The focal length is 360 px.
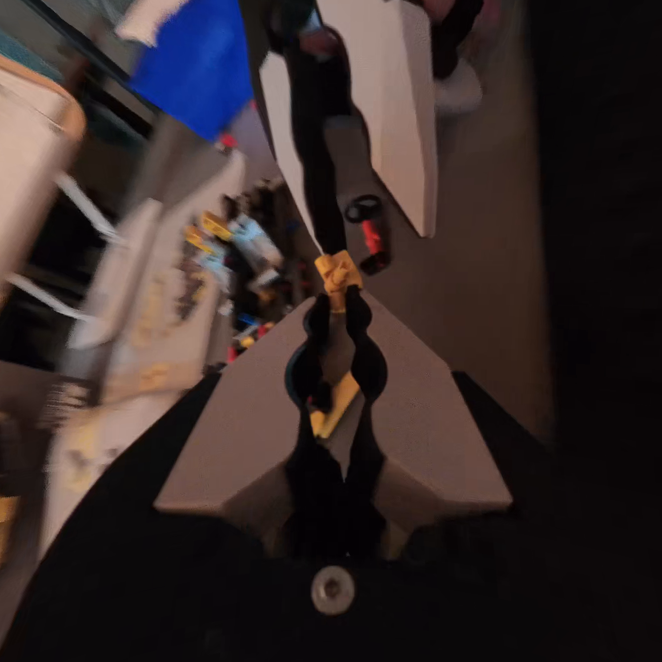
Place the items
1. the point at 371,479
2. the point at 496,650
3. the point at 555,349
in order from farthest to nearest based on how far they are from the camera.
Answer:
1. the point at 555,349
2. the point at 371,479
3. the point at 496,650

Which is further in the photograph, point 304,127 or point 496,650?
point 304,127

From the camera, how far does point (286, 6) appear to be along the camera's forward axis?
147 millimetres

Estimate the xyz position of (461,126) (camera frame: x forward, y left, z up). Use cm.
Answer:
(20.8, -7.6, 11.7)

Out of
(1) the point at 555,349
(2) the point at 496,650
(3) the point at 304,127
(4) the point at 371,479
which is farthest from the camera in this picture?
(3) the point at 304,127

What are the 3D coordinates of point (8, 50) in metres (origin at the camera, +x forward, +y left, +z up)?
(3.399, 2.920, 2.530)

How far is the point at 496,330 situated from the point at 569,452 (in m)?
0.058

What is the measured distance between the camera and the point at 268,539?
70mm

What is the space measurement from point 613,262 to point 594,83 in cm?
8.2

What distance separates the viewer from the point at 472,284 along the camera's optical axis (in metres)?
0.166

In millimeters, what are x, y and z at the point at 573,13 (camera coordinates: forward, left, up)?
(162, -109, 142)

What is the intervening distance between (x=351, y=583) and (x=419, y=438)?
0.034m

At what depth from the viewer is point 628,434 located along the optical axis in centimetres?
9.5

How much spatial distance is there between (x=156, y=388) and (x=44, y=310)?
2.150m

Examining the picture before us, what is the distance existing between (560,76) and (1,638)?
0.565m

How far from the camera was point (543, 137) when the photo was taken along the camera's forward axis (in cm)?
15.3

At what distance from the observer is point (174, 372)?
0.312 metres

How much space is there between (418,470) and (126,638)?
0.166 feet

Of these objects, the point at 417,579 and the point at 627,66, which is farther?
the point at 627,66

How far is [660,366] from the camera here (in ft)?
0.316

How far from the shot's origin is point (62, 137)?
43.7cm

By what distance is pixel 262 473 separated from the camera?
0.069 meters
